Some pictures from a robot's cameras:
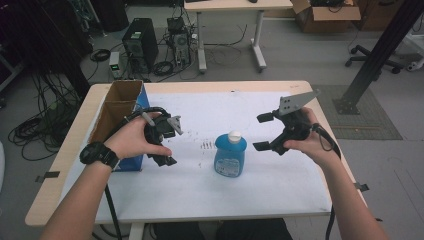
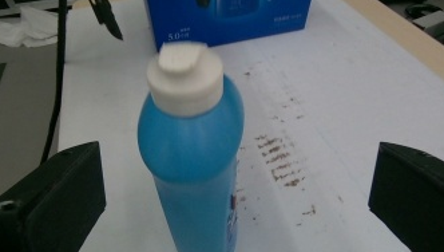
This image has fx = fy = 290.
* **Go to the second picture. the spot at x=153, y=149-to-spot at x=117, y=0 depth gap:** 447 millimeters.
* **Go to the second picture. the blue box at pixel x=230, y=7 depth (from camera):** 426 millimeters.
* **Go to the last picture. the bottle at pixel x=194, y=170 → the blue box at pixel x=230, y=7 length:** 352 millimeters.
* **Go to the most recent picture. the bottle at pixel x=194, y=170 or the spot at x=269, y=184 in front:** The bottle at pixel x=194, y=170.
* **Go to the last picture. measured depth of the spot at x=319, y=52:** 451 millimeters.
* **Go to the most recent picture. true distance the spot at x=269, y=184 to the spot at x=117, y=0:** 490 millimeters.
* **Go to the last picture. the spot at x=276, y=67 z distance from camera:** 428 millimeters.
